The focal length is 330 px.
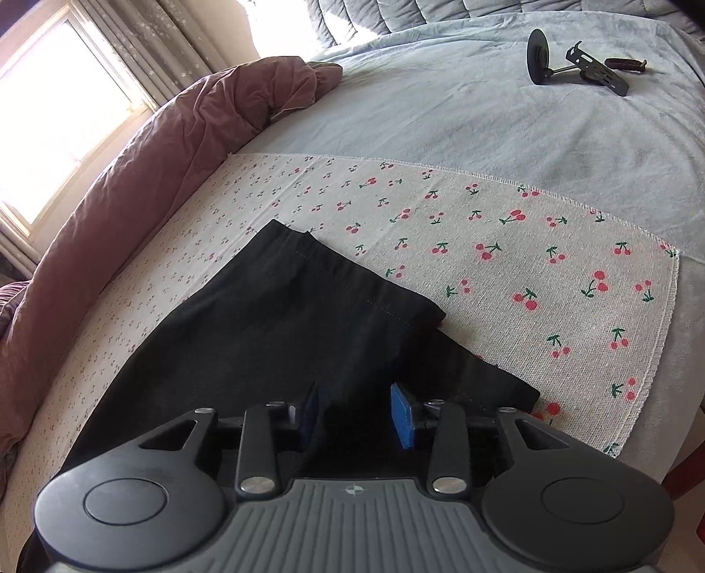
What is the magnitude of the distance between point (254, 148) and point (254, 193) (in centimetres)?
23.6

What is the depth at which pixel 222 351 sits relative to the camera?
0.656ft

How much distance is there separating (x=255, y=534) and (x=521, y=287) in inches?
6.52

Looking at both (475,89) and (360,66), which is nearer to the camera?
(475,89)

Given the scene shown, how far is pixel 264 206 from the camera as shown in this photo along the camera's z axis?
0.380 meters

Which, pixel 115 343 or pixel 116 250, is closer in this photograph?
pixel 115 343

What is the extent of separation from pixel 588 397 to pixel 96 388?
517mm

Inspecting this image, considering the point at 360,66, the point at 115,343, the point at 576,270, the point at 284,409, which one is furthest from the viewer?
the point at 360,66

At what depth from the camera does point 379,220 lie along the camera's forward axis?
0.826ft

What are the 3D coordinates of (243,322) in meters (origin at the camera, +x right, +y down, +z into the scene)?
(-0.074, 0.008, 0.207)

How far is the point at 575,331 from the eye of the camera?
133 millimetres

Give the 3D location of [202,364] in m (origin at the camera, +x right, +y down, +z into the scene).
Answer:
(-0.104, 0.036, 0.202)

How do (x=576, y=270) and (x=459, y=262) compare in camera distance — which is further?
(x=459, y=262)

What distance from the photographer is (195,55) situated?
1.599 meters

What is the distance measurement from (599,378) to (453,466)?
0.333 ft

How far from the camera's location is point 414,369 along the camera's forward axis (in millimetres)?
143

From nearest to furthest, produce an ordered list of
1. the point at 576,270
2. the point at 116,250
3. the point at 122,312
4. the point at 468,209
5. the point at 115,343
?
the point at 576,270 → the point at 468,209 → the point at 115,343 → the point at 122,312 → the point at 116,250

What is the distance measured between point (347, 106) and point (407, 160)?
29.8 cm

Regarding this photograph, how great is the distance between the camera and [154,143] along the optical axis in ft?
1.851

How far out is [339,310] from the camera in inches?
7.13

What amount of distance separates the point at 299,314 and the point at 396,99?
0.402 m

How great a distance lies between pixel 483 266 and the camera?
0.180 meters

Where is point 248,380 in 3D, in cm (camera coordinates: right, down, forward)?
(-6.2, 4.0, 17.7)
